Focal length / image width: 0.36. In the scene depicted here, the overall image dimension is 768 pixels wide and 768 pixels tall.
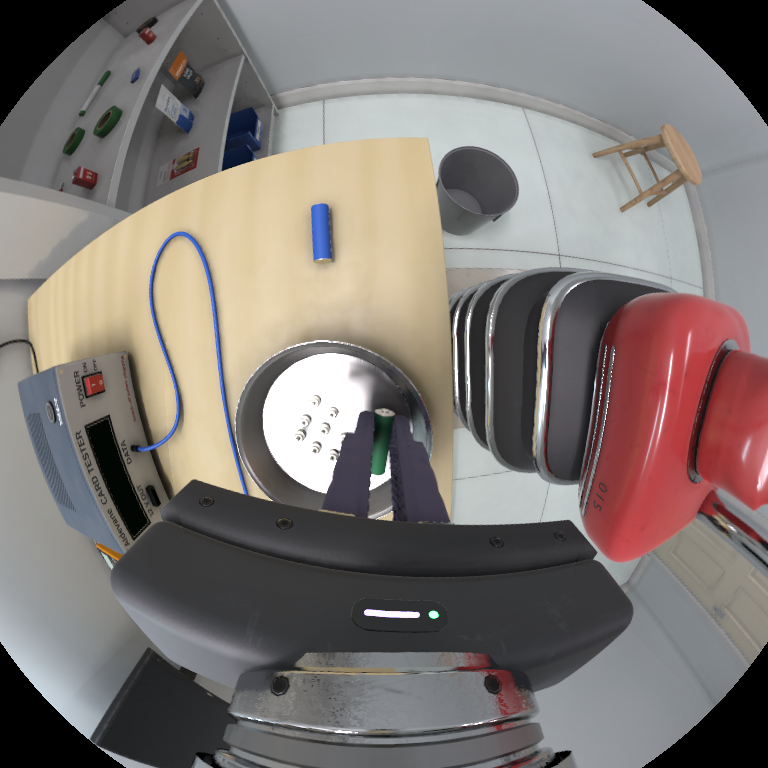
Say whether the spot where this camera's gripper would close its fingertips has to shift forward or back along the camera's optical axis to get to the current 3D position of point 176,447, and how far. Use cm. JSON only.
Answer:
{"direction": "forward", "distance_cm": 3.5}

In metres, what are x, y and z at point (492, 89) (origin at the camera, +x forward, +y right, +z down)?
(0.634, 0.460, -1.247)

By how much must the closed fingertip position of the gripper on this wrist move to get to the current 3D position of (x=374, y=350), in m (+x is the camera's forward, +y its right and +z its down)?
(0.015, -0.006, -0.060)

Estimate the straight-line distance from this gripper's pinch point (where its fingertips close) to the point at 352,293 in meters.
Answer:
0.107

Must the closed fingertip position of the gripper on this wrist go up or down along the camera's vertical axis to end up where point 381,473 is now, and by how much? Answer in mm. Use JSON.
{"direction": "down", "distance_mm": 34}

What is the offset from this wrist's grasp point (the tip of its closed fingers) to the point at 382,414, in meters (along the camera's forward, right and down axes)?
(-0.014, 0.000, -0.012)

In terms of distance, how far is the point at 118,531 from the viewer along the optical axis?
159 mm

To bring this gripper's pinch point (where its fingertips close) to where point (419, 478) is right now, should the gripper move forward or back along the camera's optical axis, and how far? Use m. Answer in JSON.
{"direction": "back", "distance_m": 0.088}

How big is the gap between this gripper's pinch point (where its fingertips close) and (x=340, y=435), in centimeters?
3.5

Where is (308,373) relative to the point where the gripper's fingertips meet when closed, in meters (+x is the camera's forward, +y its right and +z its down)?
(0.006, -0.057, -0.041)

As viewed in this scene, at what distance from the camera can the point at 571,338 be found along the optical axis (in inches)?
11.41

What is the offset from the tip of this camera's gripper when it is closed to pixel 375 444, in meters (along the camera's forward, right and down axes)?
(-0.010, -0.005, 0.010)

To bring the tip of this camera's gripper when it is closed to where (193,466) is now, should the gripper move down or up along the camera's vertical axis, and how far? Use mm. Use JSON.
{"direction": "down", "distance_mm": 57}

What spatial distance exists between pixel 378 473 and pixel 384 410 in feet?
0.159

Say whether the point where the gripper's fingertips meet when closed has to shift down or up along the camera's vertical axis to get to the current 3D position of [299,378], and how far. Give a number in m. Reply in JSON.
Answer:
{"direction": "up", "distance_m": 0.037}

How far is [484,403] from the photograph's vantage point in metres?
0.459

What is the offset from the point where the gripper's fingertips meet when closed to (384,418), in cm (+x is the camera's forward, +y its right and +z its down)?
(-1.5, 0.2, -0.9)

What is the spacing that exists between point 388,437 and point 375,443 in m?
0.010

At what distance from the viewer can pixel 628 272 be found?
0.886m
